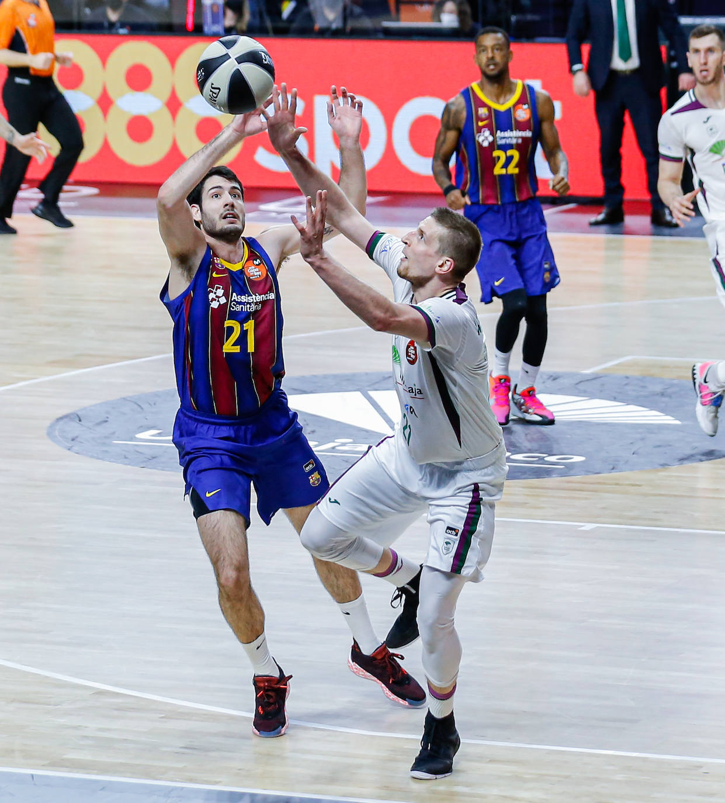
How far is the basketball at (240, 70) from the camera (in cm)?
1098.4
